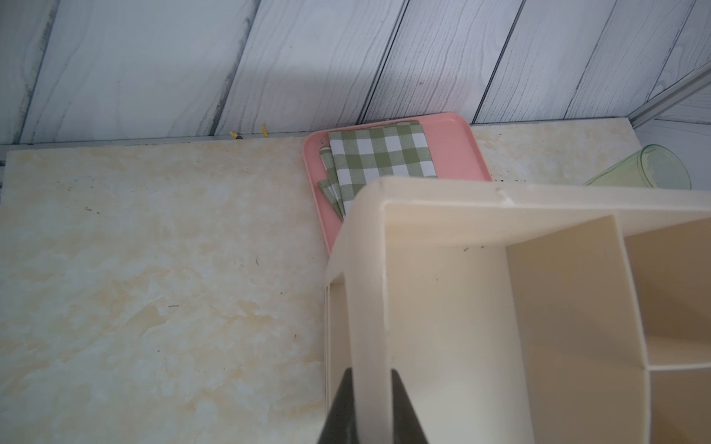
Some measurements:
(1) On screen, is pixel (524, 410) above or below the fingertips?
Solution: below
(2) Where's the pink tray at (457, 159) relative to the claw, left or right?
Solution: right
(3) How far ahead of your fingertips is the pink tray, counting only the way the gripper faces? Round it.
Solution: approx. 38 cm
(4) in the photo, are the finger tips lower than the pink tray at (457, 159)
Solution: yes
